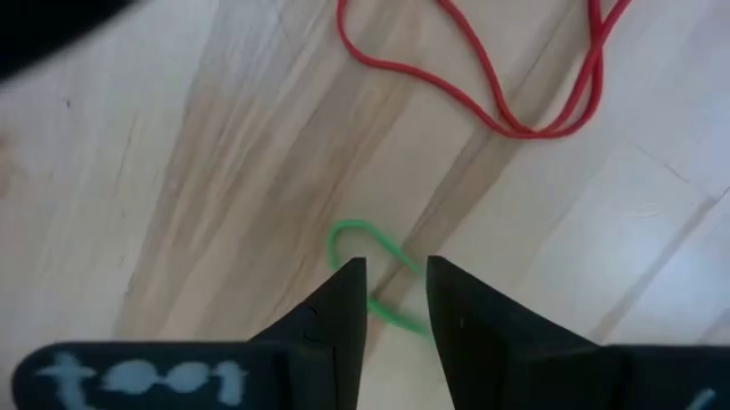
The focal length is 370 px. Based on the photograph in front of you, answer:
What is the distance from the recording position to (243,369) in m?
0.035

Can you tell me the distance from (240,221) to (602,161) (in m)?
0.123

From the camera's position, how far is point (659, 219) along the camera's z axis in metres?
0.128

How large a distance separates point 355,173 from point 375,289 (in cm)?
4.2

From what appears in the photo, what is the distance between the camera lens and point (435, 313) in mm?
98

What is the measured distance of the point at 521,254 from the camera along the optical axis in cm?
13.0

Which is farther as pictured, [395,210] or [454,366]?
[395,210]

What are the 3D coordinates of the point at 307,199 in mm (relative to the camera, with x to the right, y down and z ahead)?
(-20, -3, 124)

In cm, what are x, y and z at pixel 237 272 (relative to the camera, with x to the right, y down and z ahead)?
(-4.5, 2.2, 12.9)

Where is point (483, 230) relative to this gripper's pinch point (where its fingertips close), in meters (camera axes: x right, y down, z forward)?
(0.030, -0.012, 0.018)

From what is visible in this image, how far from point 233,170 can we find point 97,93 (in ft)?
0.154

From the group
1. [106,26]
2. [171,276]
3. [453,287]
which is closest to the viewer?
[453,287]

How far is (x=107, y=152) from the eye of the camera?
4.65 inches

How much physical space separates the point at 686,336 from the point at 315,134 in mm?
157

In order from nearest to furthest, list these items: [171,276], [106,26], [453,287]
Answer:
[453,287] < [106,26] < [171,276]

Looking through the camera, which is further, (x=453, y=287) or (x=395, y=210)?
(x=395, y=210)

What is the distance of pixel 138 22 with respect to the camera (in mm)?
109

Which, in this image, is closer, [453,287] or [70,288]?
[453,287]

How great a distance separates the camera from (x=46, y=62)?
0.111 m

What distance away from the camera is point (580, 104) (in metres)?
0.117

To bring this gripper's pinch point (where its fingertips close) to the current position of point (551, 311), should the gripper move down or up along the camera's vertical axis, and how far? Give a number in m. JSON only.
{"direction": "down", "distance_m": 0.019}

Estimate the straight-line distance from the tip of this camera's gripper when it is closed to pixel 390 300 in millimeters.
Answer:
27

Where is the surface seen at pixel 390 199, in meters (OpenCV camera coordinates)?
(0.008, -0.003, 0.124)

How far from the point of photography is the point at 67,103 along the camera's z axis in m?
0.114

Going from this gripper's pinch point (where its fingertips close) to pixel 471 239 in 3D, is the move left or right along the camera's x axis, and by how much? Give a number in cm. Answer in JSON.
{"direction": "right", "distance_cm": 2.6}

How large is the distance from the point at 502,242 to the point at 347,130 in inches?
2.58
